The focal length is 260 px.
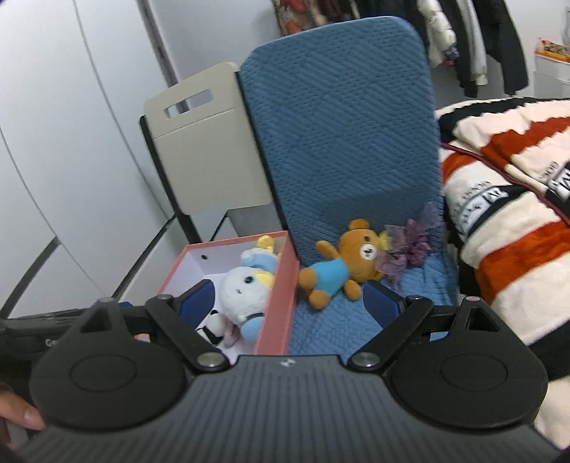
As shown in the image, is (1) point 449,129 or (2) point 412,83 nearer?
(2) point 412,83

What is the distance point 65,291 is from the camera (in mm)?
435

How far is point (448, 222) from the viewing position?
0.503 metres

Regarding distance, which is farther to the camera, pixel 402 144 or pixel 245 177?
pixel 245 177

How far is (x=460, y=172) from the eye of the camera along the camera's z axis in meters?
0.489

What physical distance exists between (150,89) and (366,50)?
745mm

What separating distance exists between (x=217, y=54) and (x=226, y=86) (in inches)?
54.85

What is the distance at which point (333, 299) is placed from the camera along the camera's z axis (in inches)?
21.04

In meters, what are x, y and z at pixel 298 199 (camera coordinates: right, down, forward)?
(0.020, -0.041, 0.549)

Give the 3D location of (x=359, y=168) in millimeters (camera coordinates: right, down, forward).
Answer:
(135, -98, 490)

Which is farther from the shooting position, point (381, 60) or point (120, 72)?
point (120, 72)

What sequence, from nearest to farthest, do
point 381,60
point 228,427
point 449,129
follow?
point 228,427, point 381,60, point 449,129

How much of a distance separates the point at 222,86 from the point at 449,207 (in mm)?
535

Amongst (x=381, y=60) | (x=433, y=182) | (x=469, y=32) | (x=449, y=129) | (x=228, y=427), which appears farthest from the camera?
(x=469, y=32)

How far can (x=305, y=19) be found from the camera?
1.131m

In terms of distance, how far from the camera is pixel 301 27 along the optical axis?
1.166 meters

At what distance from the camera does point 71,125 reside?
1.579ft

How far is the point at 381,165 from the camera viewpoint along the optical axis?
1.564 feet

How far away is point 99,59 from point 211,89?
45.6cm

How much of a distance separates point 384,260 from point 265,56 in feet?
1.468

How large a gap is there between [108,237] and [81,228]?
89 mm

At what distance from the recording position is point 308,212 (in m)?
0.560

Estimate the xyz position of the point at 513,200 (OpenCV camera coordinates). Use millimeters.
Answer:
(386, -33, 340)
